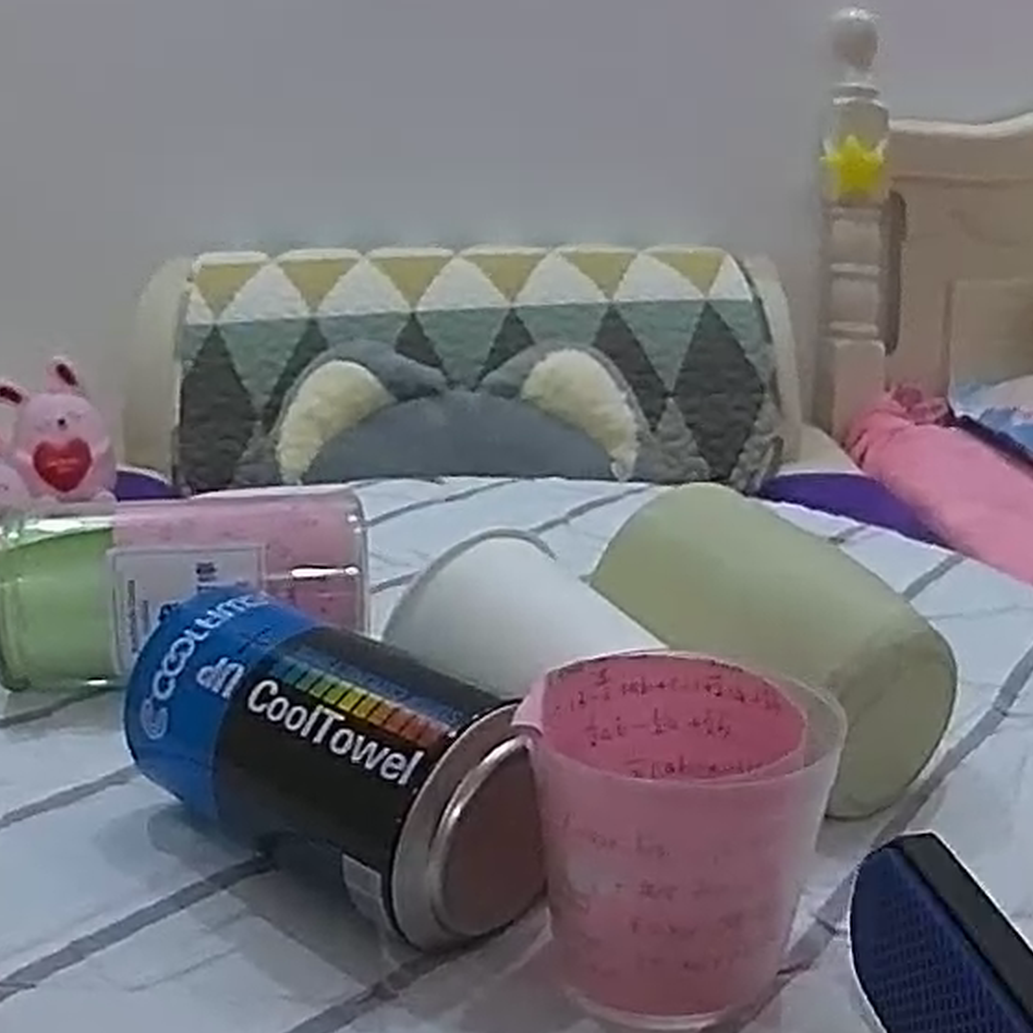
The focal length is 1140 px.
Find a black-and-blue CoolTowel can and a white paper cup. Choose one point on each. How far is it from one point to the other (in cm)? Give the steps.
Black-and-blue CoolTowel can: at (376, 771), depth: about 24.7 cm
White paper cup: at (498, 612), depth: about 31.3 cm
Difference in the image plane: about 4.5 cm
Depth difference = 31.3 - 24.7 = 6.6 cm
Distance = sqrt(difference in the image plane^2 + depth difference^2) = sqrt(4.5^2 + 6.6^2) = 8.0 cm
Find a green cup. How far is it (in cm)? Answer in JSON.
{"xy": [714, 571], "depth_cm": 32.3}
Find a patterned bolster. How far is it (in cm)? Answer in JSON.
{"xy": [682, 320], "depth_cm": 120.1}
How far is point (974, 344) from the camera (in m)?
1.286
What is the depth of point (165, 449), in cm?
123.5
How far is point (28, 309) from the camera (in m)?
1.431
